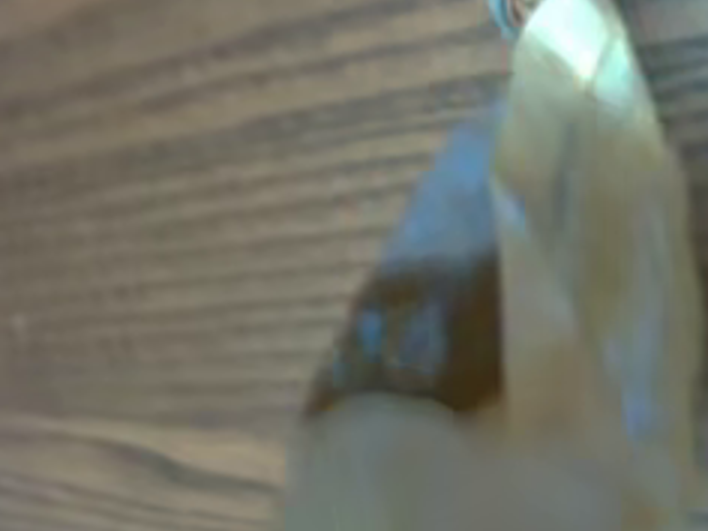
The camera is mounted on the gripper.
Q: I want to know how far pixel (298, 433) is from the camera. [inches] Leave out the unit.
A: 9.8
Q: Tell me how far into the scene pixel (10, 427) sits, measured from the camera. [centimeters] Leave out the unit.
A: 28.8
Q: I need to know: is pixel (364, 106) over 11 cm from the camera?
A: yes
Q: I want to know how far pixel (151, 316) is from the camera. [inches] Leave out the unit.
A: 10.4
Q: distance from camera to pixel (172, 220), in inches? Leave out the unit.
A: 10.2
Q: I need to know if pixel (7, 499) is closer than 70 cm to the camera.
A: yes
